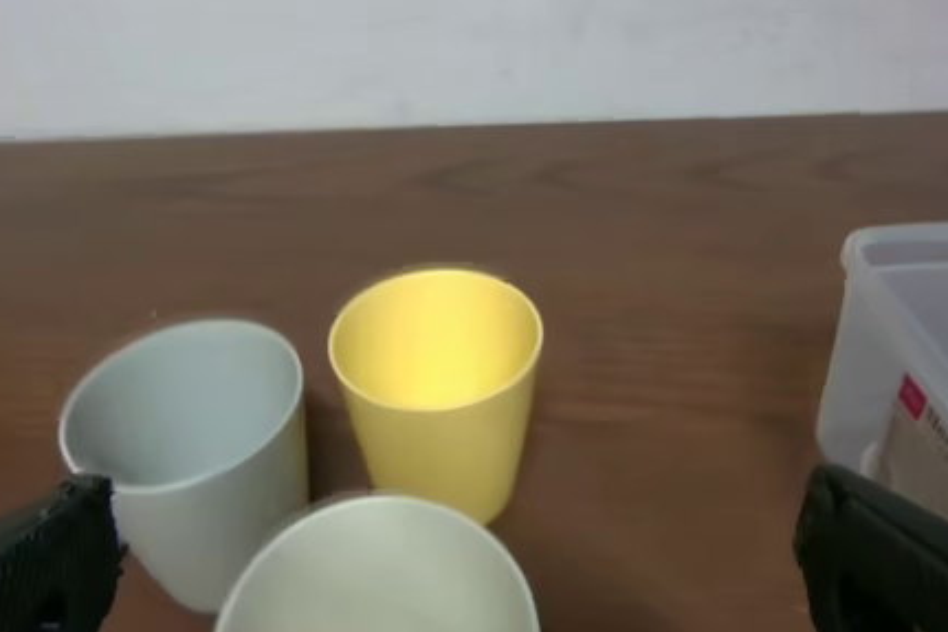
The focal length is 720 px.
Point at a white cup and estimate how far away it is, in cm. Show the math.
Location: (381, 573)
Edge pixels: (245, 572), (520, 572)
Size in pixels = 520 - 245 = 275 px
Real size ≈ 7.2 cm
Depth = focal length × real size / size in pixels = 720 × 7.2 / 275 = 18.9 cm
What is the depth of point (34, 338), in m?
0.398
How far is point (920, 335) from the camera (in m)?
0.232
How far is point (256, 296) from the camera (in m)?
0.422
